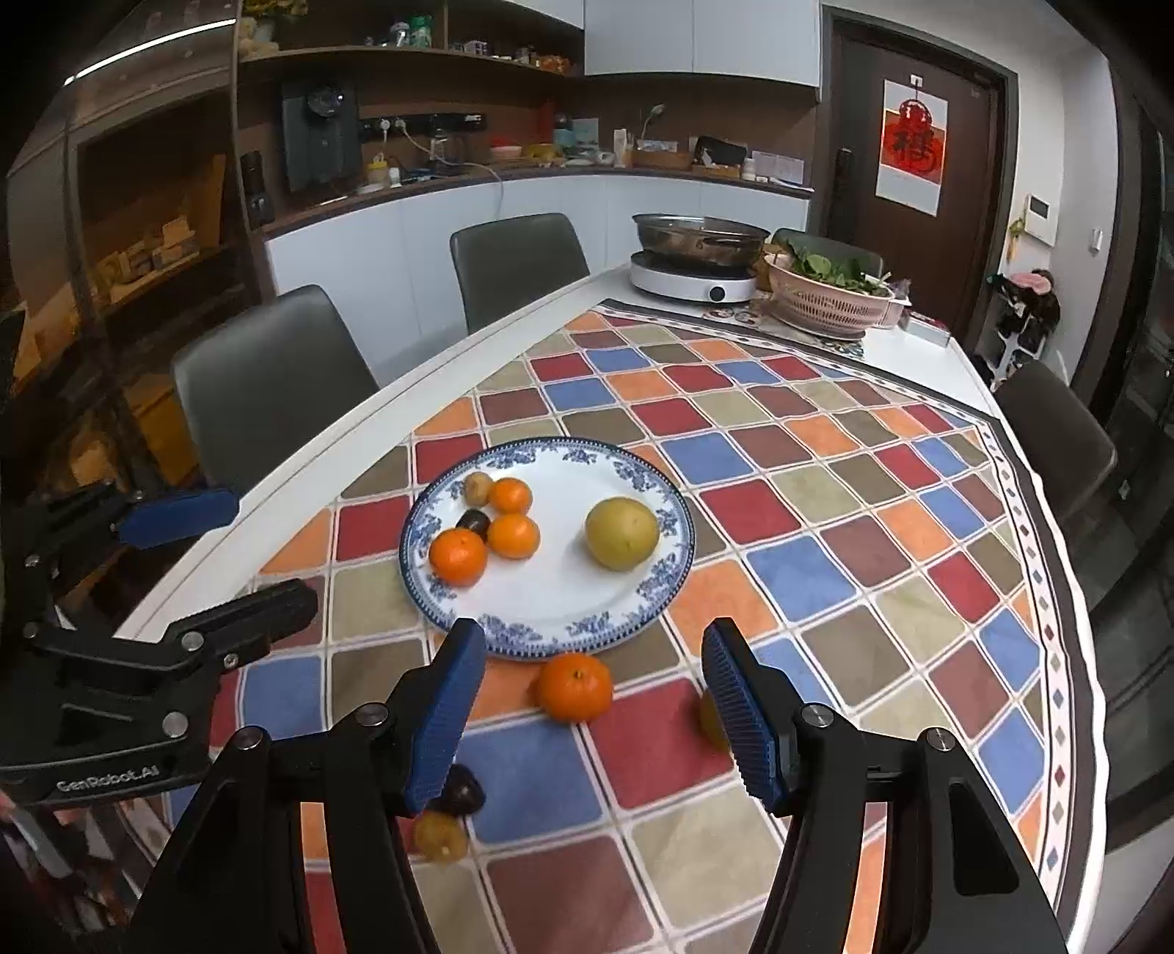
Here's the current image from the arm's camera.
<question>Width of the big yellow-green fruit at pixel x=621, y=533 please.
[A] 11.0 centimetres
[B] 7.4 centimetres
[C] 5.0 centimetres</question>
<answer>[C] 5.0 centimetres</answer>
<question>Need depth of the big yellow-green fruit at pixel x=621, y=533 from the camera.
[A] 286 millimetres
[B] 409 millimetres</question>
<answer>[A] 286 millimetres</answer>
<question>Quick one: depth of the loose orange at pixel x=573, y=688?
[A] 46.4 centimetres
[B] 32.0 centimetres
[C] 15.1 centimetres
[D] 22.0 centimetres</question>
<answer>[D] 22.0 centimetres</answer>
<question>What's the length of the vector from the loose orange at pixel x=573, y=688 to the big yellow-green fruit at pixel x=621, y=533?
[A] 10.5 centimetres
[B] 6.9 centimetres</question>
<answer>[A] 10.5 centimetres</answer>
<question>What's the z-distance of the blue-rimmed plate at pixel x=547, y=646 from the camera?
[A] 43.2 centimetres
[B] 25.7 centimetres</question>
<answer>[B] 25.7 centimetres</answer>
